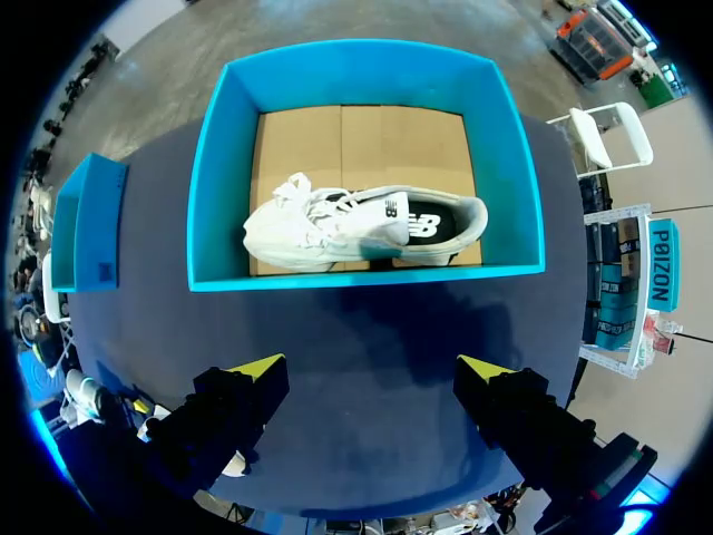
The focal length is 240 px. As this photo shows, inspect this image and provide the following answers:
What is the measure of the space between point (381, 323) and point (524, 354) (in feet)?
0.937

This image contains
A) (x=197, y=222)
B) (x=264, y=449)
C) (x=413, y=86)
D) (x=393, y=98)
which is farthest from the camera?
(x=264, y=449)

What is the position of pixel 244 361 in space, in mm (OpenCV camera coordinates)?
(-209, 143, 324)

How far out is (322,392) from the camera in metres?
0.335

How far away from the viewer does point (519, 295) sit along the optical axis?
0.351 m

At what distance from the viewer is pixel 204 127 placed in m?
0.175

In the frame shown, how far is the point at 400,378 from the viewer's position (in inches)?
13.45

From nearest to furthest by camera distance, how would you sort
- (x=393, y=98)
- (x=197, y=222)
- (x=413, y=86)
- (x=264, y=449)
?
(x=197, y=222)
(x=413, y=86)
(x=393, y=98)
(x=264, y=449)

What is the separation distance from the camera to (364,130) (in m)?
0.319

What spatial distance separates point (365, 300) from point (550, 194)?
419 millimetres

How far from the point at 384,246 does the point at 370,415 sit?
11.26 inches

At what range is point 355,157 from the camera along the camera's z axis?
0.321m

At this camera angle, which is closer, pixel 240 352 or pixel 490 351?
pixel 240 352

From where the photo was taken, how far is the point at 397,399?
0.343 meters

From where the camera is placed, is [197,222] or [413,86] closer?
[197,222]

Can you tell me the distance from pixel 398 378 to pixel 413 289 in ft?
0.469

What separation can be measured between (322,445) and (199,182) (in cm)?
44.7

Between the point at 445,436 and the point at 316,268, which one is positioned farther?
the point at 445,436

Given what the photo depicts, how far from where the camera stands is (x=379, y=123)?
319 mm

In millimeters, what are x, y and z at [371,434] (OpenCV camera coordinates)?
(-1, 281, 343)

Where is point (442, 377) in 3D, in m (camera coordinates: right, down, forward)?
(0.115, 0.169, 0.346)

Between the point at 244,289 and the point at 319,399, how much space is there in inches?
9.60

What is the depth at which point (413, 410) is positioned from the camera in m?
0.346
